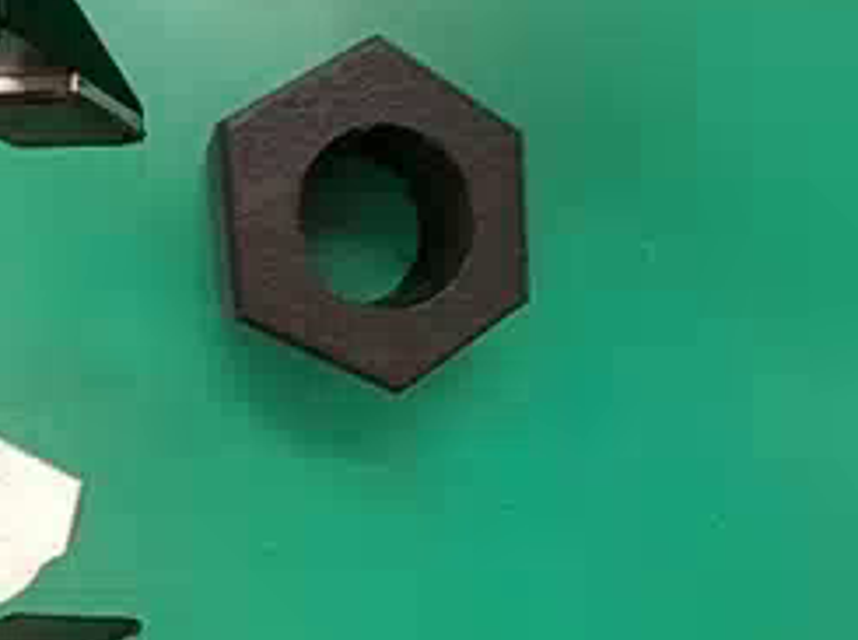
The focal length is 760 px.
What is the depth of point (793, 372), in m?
0.338
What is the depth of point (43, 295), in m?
0.223
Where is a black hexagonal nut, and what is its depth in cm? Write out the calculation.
Pixel: (369, 106)
Opposite edges: (357, 48), (396, 389)
Apparent span = √((396 − 357)² + (389 − 48)²) = 343 px
Actual span ≈ 9.3 cm
Depth = focal length × actual span / apparent span = 760 × 9.3 / 343 = 20.6 cm
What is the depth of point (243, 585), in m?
0.254
